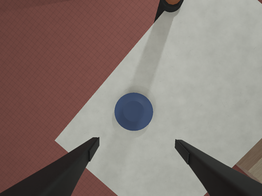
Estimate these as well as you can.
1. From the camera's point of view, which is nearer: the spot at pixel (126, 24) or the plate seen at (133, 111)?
plate seen at (133, 111)
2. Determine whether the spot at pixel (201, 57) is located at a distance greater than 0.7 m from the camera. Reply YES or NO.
NO
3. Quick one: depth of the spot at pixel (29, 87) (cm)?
119.3
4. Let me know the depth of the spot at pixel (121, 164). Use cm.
42.7
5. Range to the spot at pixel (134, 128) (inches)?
15.8
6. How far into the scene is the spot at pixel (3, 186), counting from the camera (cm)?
126.3
